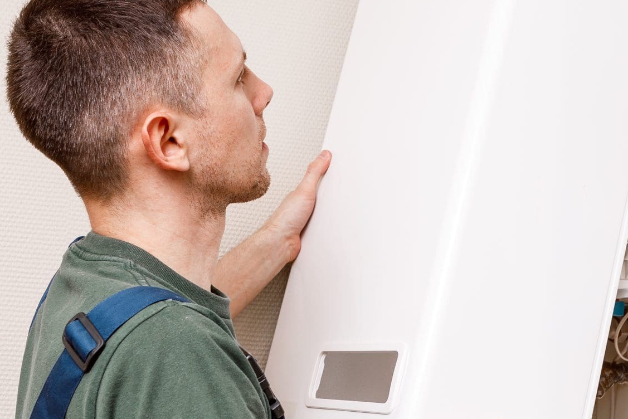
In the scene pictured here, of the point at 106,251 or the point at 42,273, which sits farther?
the point at 42,273

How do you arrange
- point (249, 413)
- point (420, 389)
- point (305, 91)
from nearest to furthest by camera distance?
point (249, 413), point (420, 389), point (305, 91)

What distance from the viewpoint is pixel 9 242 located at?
144 cm

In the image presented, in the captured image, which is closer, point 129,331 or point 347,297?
point 129,331

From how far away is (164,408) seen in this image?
0.88 metres

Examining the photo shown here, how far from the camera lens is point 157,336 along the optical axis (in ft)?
2.97

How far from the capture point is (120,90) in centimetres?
108

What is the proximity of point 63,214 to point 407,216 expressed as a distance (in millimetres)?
541

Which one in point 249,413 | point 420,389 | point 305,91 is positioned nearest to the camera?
point 249,413

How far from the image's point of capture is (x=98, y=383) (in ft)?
3.00

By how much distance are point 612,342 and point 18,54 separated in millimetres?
981

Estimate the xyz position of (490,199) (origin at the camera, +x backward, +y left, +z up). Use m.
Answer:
(-1.13, -0.20, 0.01)

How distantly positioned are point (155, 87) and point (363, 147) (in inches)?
13.9

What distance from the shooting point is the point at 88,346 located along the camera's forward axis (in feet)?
3.02

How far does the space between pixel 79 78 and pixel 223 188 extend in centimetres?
19

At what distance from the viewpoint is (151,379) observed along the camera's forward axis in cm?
89

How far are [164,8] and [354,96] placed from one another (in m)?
0.38

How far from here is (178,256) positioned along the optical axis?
1100 mm

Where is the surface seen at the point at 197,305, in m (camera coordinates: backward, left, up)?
(-1.02, 0.12, -0.10)

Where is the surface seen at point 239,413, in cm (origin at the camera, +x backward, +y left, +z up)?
(-89, 6, -18)

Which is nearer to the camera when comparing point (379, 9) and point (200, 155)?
point (200, 155)

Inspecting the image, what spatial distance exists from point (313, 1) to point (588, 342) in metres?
0.73

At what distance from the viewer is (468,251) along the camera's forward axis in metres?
1.11
